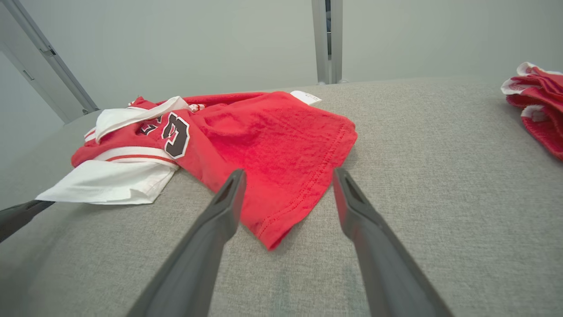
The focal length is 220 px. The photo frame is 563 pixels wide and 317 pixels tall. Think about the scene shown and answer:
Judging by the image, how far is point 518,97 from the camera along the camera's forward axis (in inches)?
9.36

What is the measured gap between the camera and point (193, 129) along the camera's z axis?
227mm

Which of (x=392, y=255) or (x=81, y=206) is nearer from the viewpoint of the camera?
(x=392, y=255)

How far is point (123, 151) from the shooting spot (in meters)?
0.254

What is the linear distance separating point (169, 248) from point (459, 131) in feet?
1.047

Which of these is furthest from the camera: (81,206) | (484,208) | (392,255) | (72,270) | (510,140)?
(81,206)

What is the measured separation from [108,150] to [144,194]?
8.7 cm

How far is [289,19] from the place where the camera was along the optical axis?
0.601 m

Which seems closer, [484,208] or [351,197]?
[351,197]

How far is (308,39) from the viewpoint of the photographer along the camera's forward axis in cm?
62.8

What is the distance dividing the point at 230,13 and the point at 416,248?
27.75 inches

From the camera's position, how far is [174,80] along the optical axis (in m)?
0.783

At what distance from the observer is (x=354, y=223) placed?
8.0cm

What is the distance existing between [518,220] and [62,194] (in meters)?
0.413

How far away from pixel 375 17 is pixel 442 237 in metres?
0.603

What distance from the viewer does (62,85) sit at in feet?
2.764

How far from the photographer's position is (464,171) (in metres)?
0.194

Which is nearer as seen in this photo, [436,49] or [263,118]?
[263,118]

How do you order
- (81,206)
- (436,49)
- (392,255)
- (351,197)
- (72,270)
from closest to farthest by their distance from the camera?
(392,255), (351,197), (72,270), (81,206), (436,49)

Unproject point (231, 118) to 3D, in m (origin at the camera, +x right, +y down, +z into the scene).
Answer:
(-0.055, -0.043, 0.240)

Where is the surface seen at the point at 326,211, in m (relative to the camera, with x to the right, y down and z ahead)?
(0.039, 0.047, 0.187)

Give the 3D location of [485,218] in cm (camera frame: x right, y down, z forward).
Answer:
(15.8, 4.7, 16.1)
